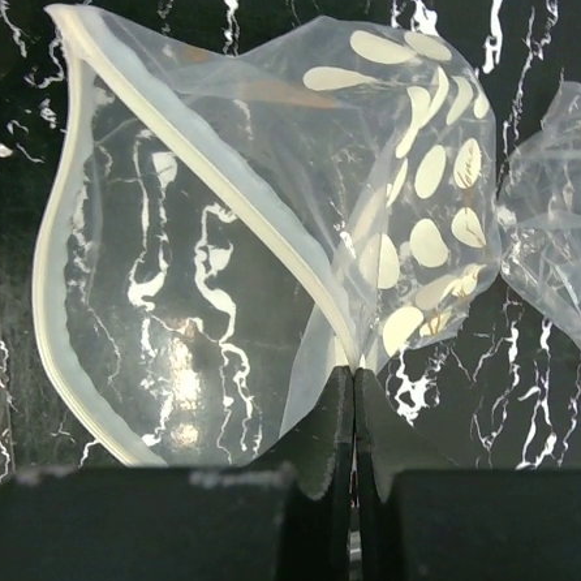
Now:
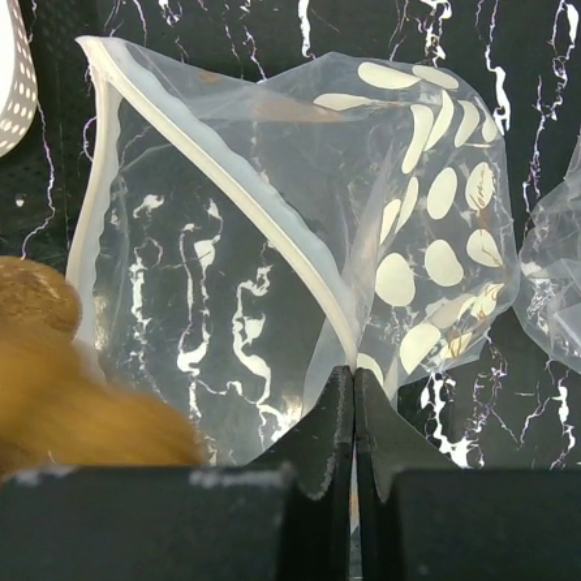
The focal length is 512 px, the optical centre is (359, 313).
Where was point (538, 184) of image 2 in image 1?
[518, 125]
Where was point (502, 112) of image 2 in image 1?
[493, 43]
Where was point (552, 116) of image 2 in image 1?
[539, 55]
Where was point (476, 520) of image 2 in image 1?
on the gripper
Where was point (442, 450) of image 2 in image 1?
[402, 388]
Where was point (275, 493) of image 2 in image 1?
on the gripper
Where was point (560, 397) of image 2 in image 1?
[512, 339]
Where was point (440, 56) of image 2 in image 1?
out of view
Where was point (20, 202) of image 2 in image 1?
out of view
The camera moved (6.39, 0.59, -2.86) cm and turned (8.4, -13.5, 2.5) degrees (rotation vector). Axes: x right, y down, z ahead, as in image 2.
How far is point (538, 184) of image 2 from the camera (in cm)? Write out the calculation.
In image 1: (518, 125)
Lens distortion: small
Without the rotation = (518, 125) rotated by (-8.4, 13.5, -2.5) degrees = (645, 182)
Parallax in x = 645 − 538 = 107 px
Pixels from centre = 645 − 359 = 286 px
Depth = (focal length × move right − pixels from centre × move ahead) ÷ parallax = (512 × 6.39 − 286 × (-2.86)) ÷ 107 = (3271.68 − (-817.96)) ÷ 107 = 4089.64 ÷ 107 = 38.2 cm
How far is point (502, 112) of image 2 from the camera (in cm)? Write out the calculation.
In image 1: (493, 43)
Lens distortion: small
Without the rotation = (493, 43) rotated by (-8.4, 13.5, -2.5) degrees = (608, 106)
Parallax in x = 608 − 502 = 106 px
Pixels from centre = 608 − 359 = 249 px
Depth = (focal length × move right − pixels from centre × move ahead) ÷ parallax = (512 × 6.39 − 249 × (-2.86)) ÷ 106 = (3271.68 − (-712.14)) ÷ 106 = 3983.82 ÷ 106 = 37.6 cm
